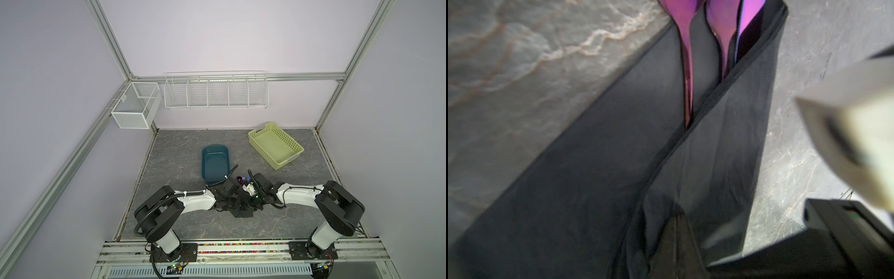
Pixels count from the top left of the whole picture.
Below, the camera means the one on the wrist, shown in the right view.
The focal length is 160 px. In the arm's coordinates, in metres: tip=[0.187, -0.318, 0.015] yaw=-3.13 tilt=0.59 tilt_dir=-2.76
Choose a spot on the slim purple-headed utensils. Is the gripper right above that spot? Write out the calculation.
Slim purple-headed utensils: at (686, 60)
Going straight down, the gripper lands at: (672, 228)
Gap right in the image ≈ 0.008 m
Gap up in the image ≈ 0.087 m
Image right, in the arm's axes = (cos(yaw), sin(yaw)) = (cos(-3.13), sin(-3.13)) = (-1.000, -0.012)
Image up, in the arm's axes = (-sin(yaw), cos(yaw)) = (0.012, -1.000)
Move = gap right × image right + gap up × image up = 0.008 × (-1.000, -0.012) + 0.087 × (0.012, -1.000) = (-0.007, -0.087) m
Goal = tip + move = (0.187, -0.318) + (-0.007, -0.087) = (0.180, -0.405) m
Length of the move = √((-0.007)² + (-0.087)²) = 0.087 m
Lined up (within 0.02 m)? 0.087 ≥ 0.02, so no
